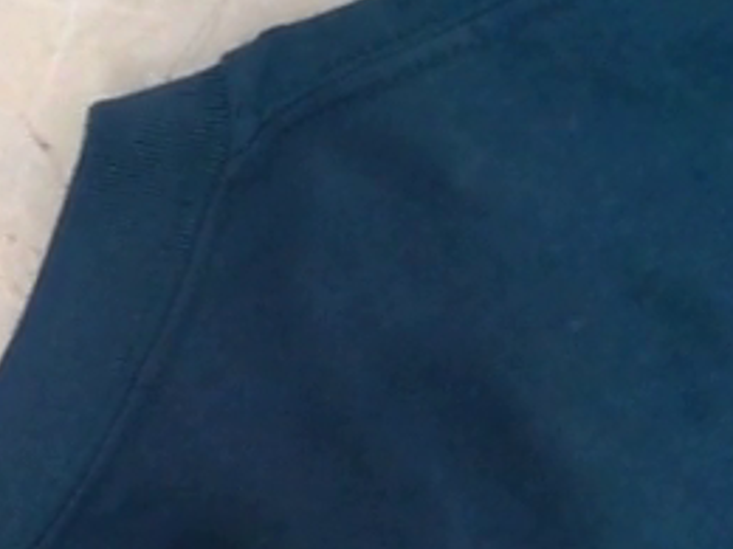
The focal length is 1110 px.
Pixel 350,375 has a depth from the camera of 183 millimeters.
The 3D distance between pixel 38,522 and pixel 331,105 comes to 83 millimeters.
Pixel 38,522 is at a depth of 170 millimeters.
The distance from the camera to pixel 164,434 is 176 millimeters.
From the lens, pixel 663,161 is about 197 millimeters away.
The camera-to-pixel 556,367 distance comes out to 189 millimeters.
